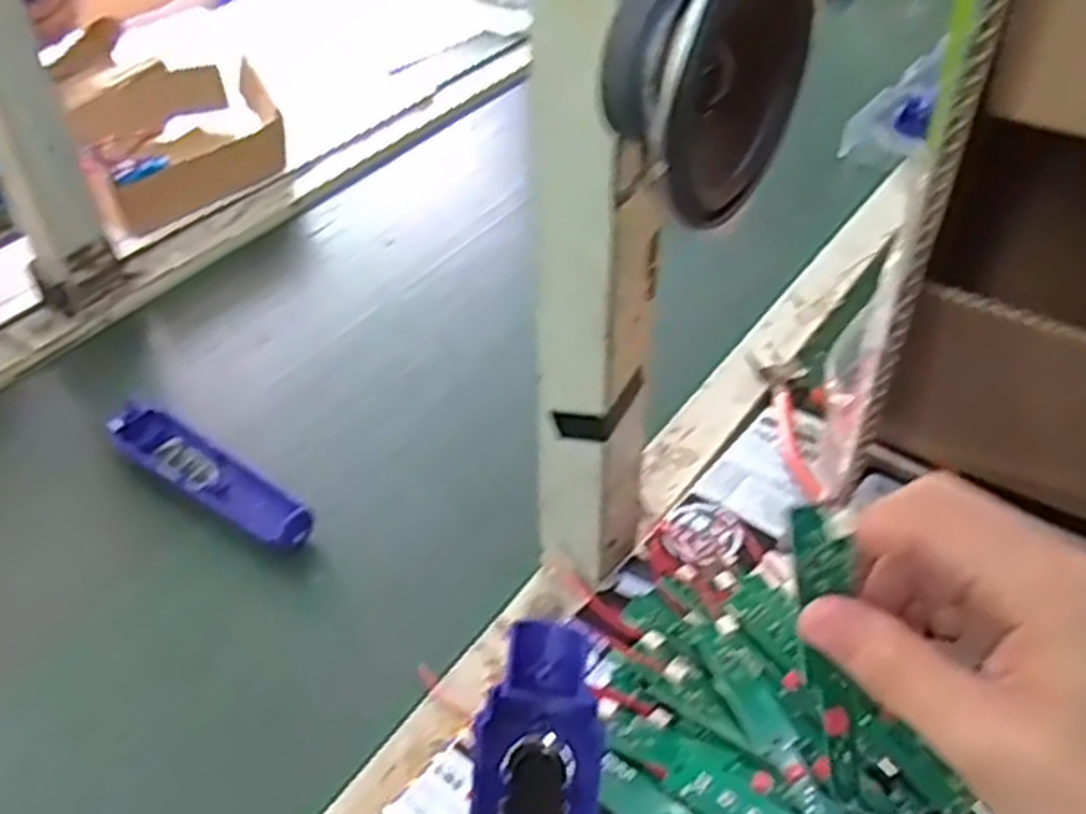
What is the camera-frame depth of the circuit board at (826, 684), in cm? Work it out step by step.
Opposite edges: (817, 506), (851, 804)
True span across the view ≈ 9.5 cm
Apparent span = √((851 − 817)² + (804 − 506)²) = 300 px
Focal length ≈ 1010 px
Distance from the camera = focal length × true span ÷ apparent span = 1010 × 9.5 ÷ 300 = 32.0 cm
